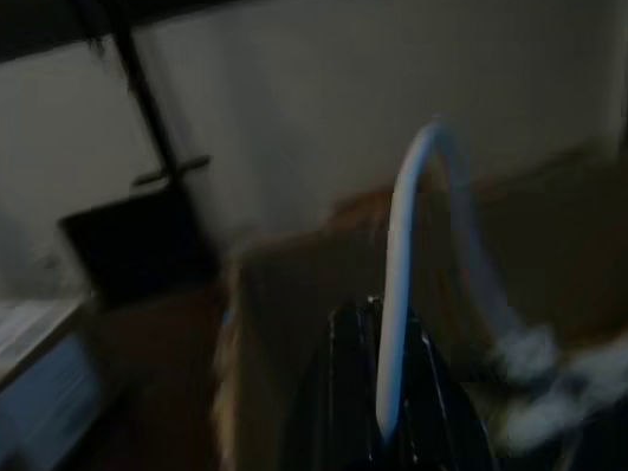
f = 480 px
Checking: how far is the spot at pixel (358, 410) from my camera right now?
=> 6.9 centimeters
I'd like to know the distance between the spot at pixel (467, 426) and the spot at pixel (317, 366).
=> 2.5 centimeters
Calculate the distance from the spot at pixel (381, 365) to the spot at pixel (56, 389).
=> 48.6 centimeters
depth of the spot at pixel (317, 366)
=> 7.8 centimeters
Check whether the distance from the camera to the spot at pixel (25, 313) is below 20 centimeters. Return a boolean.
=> false
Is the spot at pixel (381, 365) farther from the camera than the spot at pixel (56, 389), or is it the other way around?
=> the spot at pixel (56, 389)
